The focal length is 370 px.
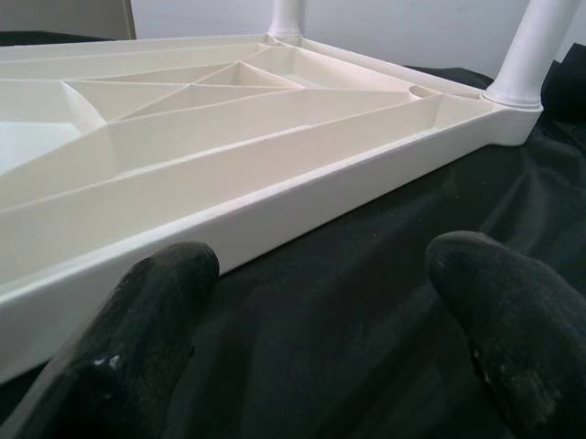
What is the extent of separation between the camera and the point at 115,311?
6.3 cm

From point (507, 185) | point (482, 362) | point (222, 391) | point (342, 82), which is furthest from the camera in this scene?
point (342, 82)

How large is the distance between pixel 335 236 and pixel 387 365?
6.5 cm

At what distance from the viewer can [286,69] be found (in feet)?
1.280

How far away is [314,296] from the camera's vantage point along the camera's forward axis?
14.1 centimetres

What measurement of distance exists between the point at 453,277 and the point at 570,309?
2.6 centimetres

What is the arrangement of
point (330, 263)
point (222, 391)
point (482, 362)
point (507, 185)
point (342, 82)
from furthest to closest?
point (342, 82)
point (507, 185)
point (330, 263)
point (222, 391)
point (482, 362)

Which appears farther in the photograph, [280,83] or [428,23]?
[428,23]

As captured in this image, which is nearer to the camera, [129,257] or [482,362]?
[482,362]

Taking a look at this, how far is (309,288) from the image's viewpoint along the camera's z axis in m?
0.144

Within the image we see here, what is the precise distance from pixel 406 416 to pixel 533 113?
0.249m

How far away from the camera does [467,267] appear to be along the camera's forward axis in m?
0.082

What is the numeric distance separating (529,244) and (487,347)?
12.9cm

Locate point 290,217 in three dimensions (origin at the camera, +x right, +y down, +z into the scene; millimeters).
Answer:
(-1, 1, 149)

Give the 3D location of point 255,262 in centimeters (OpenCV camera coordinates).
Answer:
(-1.5, 2.0, 15.1)

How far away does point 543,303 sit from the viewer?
6.4 cm

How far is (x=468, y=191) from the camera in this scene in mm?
219

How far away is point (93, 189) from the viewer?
0.124 m

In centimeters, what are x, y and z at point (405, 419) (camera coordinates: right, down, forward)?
(3.2, 5.9, 10.5)

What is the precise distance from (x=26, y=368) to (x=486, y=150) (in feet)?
0.907

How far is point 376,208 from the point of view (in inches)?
7.48

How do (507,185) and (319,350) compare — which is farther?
(507,185)

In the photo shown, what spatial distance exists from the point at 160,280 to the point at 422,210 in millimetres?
158
